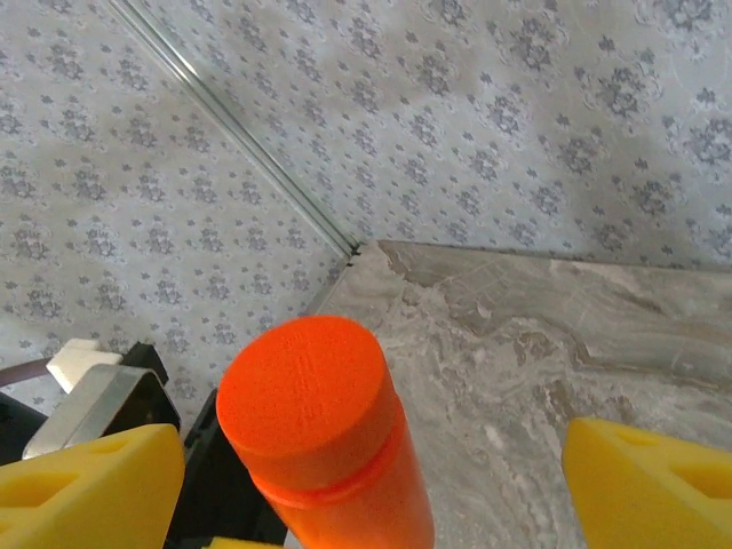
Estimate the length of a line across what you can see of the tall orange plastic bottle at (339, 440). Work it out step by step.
True size ≈ 3.3 cm
Edges: (247, 466), (405, 422)
Size in the image = √((405 - 247)² + (466 - 422)²) = 164 px
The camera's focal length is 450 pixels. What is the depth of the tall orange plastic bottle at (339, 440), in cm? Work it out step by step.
Distance = focal length × true size / size in the image = 450 × 3.3 / 164 = 9.1 cm
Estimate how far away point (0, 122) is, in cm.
59.6
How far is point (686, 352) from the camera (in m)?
0.438
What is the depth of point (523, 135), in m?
0.481
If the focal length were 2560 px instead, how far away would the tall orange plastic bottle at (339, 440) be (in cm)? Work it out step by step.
Distance = focal length × true size / size in the image = 2560 × 3.3 / 164 = 51.5 cm
